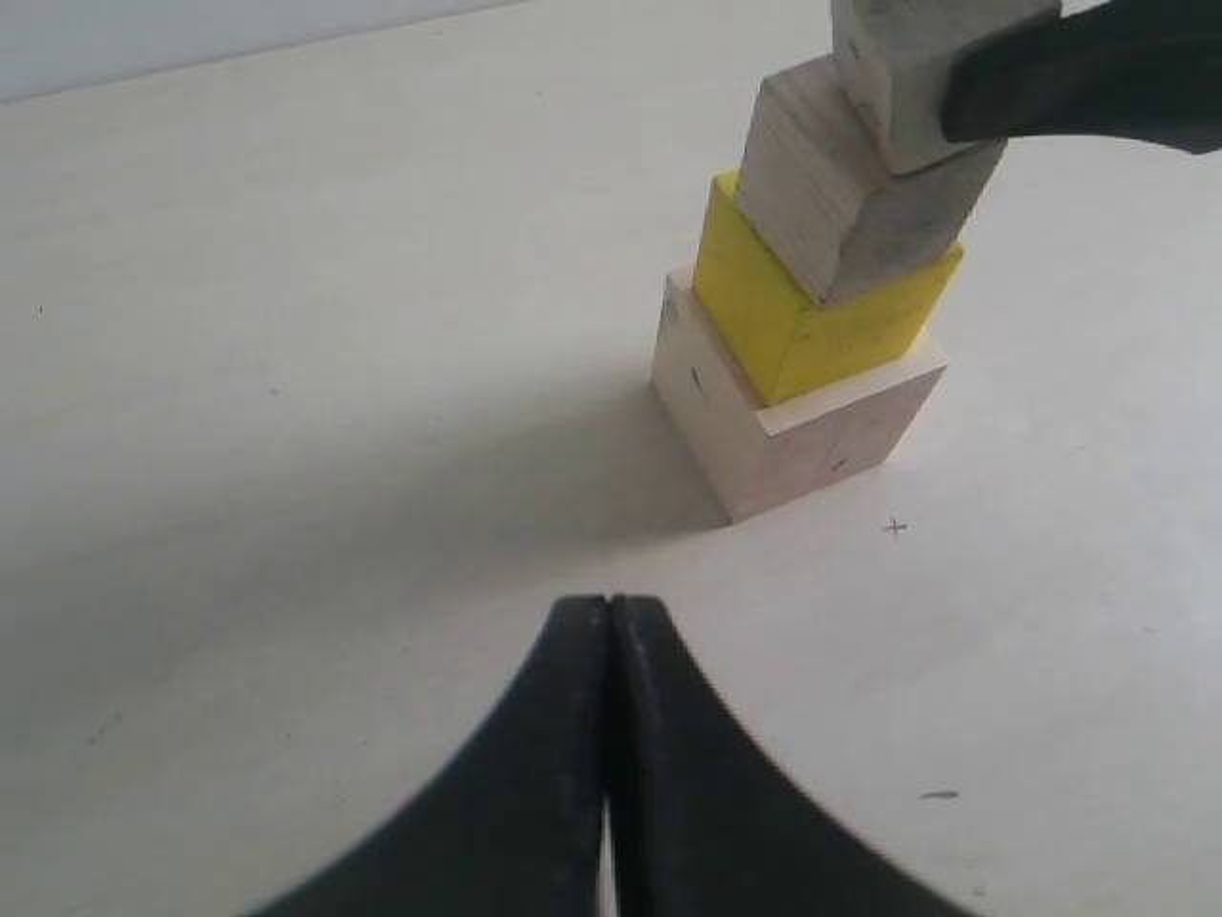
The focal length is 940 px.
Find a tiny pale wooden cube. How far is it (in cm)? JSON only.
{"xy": [766, 457], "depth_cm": 34.5}
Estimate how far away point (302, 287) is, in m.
0.454
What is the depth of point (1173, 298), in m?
0.472
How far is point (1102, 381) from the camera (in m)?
0.445
